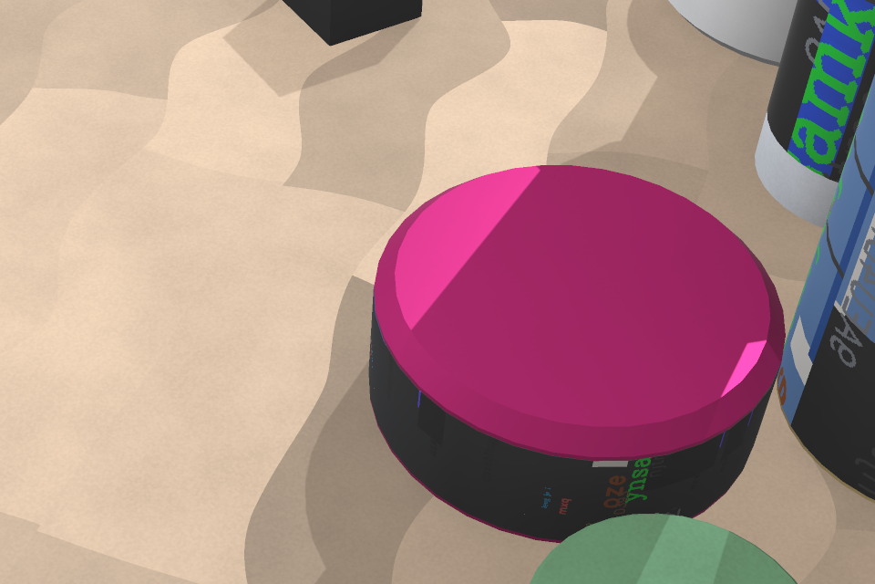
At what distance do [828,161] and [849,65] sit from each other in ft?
0.091

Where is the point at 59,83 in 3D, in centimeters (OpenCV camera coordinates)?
(-10.1, -5.6, 39.8)

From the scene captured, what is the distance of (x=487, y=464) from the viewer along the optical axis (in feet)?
0.937

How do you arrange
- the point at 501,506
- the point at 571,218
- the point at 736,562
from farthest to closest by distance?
1. the point at 571,218
2. the point at 501,506
3. the point at 736,562

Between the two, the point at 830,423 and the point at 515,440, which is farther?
the point at 830,423

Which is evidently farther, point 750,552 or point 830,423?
point 830,423

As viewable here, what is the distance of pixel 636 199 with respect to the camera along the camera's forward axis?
1.068ft

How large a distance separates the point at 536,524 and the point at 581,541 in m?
0.027

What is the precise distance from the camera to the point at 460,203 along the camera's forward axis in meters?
0.320

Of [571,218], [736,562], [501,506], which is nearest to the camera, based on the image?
[736,562]

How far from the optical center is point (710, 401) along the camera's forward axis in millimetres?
284

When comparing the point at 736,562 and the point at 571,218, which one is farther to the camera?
the point at 571,218

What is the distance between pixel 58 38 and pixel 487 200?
15.6 centimetres

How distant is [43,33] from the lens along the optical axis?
0.414 meters

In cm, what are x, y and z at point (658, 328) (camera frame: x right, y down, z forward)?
(4.4, 0.7, 29.7)

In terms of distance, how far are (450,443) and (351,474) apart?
0.031 metres

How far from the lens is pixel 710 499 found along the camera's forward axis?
0.991 ft

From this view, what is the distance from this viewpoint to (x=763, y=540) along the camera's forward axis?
1.000ft

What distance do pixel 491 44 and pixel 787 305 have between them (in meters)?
0.123

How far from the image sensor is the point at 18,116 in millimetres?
387

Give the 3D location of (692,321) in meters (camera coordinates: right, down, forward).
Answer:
(0.051, 0.006, 0.299)

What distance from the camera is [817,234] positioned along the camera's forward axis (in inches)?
14.79

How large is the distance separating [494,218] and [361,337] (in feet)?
0.145
